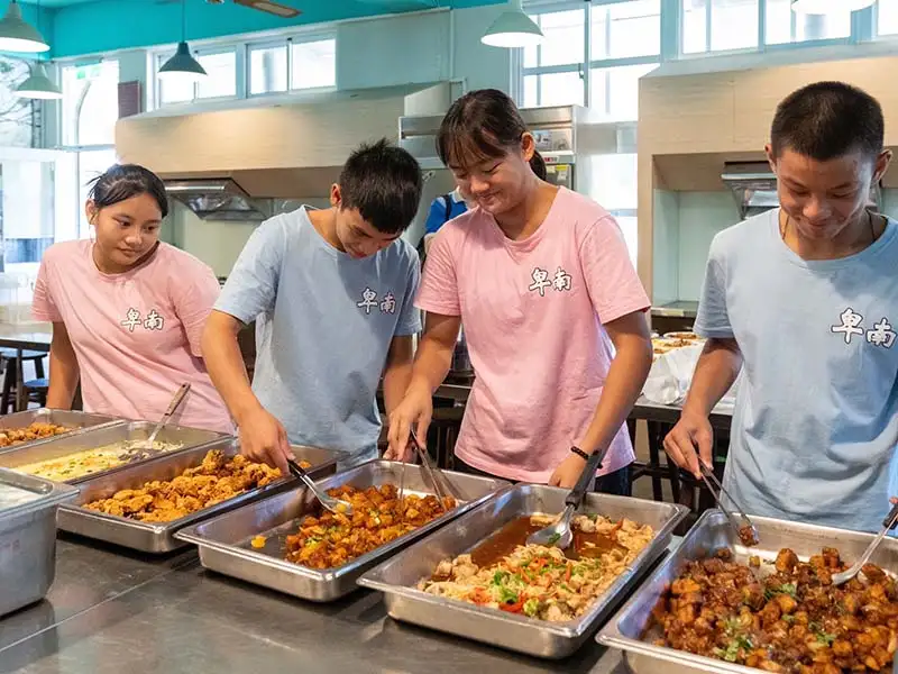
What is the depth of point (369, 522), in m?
1.602
